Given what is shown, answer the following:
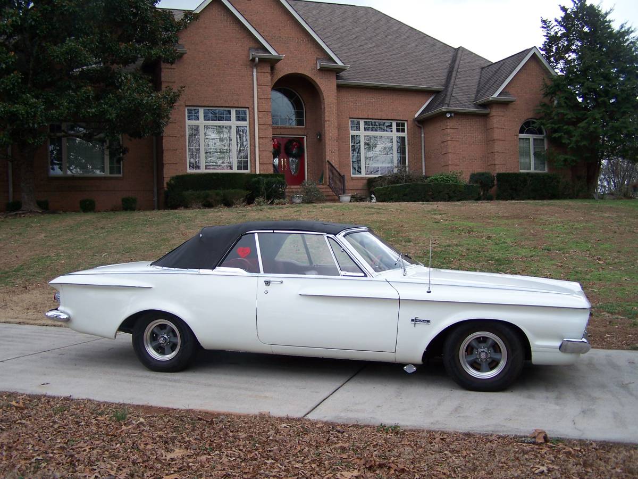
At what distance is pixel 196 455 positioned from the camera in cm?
372

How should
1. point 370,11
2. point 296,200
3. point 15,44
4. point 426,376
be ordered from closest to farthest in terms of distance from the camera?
point 426,376 → point 15,44 → point 296,200 → point 370,11

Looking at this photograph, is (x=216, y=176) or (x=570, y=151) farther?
(x=570, y=151)

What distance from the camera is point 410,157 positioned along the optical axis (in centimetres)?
2448

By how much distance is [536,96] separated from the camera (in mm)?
24312

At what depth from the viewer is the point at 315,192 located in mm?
19766

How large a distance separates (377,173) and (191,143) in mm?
7847

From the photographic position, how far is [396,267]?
586 cm

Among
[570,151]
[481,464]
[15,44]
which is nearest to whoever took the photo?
[481,464]

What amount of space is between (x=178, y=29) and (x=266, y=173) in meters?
5.38

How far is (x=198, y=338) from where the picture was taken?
5617 mm

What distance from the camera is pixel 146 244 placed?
1286 cm

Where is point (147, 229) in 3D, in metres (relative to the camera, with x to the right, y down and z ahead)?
(-4.26, -0.24, 14.40)

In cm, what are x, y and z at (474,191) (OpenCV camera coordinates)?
(553, -171, 2061)

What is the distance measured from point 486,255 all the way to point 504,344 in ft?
20.2

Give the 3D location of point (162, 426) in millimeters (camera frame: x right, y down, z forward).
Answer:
(-1139, 1360, 4215)

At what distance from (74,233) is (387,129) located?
1409 cm

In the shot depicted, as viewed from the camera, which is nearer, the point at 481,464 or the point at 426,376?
the point at 481,464

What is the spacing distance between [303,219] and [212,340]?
9.20m

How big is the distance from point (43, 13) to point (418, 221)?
38.9 ft

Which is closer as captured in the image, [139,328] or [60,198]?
[139,328]

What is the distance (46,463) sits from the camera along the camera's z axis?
3635mm

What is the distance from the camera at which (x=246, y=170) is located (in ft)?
68.0
